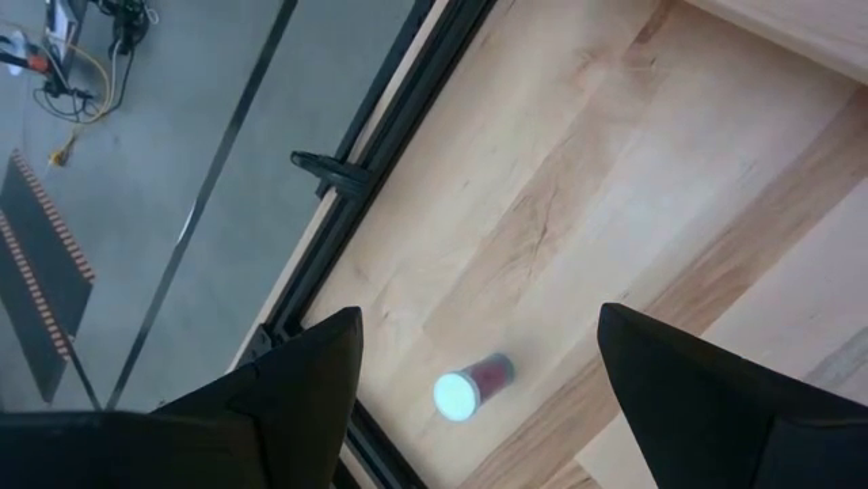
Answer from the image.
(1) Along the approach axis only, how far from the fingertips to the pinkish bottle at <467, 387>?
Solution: Around 10.1 cm
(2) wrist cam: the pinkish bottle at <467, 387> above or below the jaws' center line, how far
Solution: 9.6 cm down
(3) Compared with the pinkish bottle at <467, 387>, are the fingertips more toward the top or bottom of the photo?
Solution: Top
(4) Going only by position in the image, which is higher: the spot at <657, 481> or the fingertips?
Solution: The fingertips
